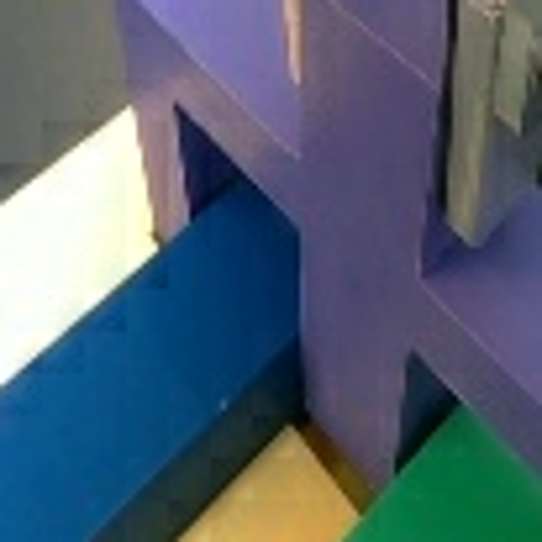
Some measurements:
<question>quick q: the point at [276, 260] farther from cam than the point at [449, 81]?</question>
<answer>Yes</answer>
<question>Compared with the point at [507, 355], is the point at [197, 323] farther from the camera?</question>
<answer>Yes</answer>
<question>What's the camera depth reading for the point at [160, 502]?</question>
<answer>It's about 19 cm away.</answer>
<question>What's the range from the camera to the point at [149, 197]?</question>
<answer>23 cm.</answer>
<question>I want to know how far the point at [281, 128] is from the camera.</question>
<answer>That's 17 cm.</answer>
